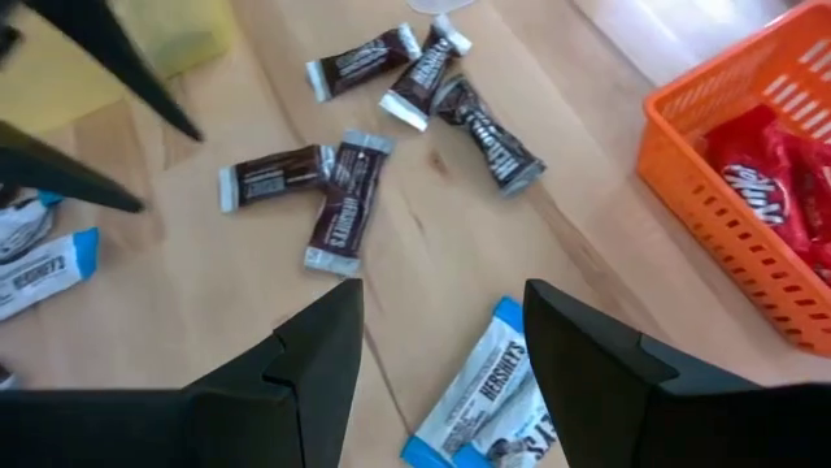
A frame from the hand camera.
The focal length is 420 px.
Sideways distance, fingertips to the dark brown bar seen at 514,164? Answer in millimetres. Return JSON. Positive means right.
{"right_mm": 47}
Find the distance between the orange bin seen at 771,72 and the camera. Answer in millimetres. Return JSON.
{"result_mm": 233}
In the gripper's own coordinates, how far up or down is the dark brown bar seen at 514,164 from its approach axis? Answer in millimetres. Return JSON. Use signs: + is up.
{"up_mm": 8}
